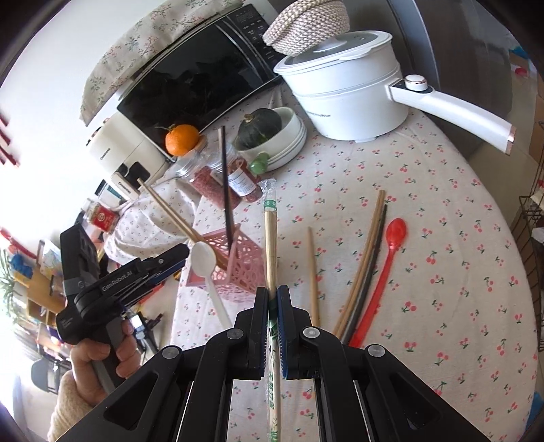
Comparing how far the spot at [226, 358] and the red spoon at [384, 275] are from the camera, the nearer is the spot at [226, 358].
Looking through the camera, the spot at [233, 223] is about 232 millimeters away.
The depth of the microwave at [203, 78] minus the depth of the spot at [351, 135] comes out to 63 millimeters.
The spot at [407, 302] sits 191 millimeters from the camera.
The camera depth at the table at [442, 211] is 209 millimeters.
Seen from the camera, the single wooden stick at [313, 272] lies at a depth of 273 millimeters.
